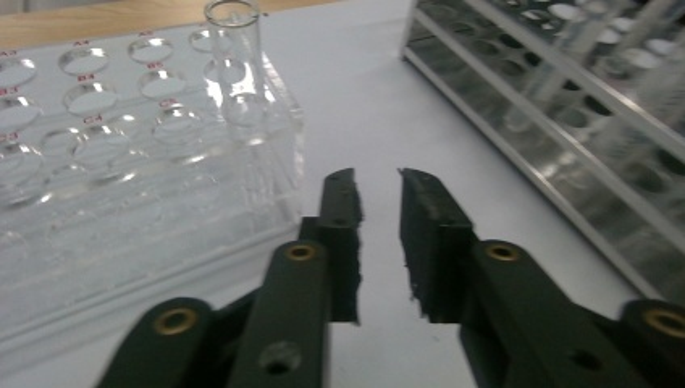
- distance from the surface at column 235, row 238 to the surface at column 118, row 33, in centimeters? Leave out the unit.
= 24.7
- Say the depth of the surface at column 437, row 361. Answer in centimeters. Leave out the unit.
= 14.9
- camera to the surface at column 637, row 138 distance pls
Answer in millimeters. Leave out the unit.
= 158
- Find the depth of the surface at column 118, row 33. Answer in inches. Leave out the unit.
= 11.8
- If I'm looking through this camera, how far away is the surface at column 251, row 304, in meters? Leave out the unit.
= 0.071
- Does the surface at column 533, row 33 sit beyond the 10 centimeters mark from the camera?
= yes
